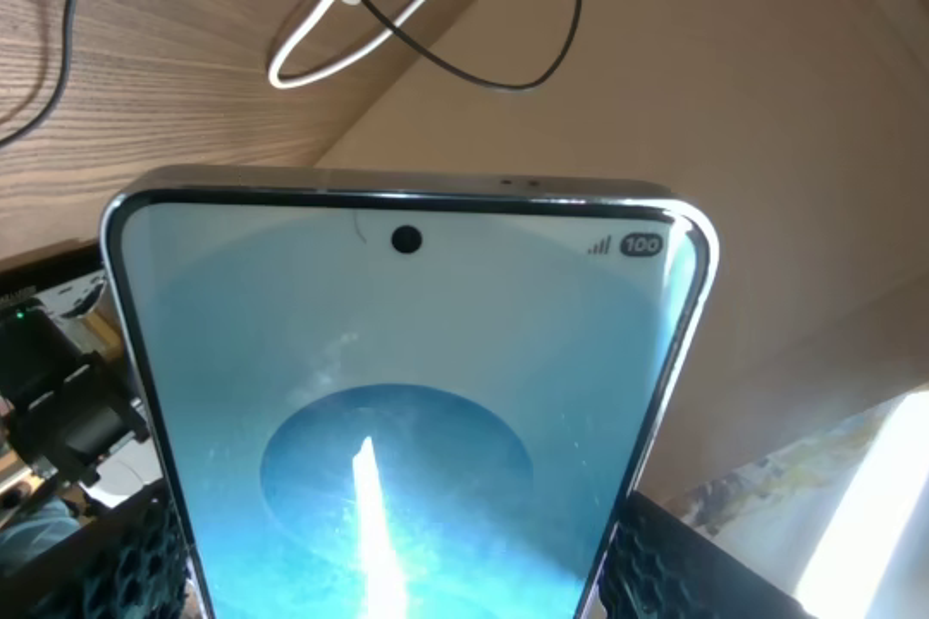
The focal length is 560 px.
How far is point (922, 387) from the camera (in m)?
0.725
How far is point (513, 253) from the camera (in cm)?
6.3
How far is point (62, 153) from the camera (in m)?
0.353
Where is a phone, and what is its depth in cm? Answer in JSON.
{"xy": [408, 332], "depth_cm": 6.9}
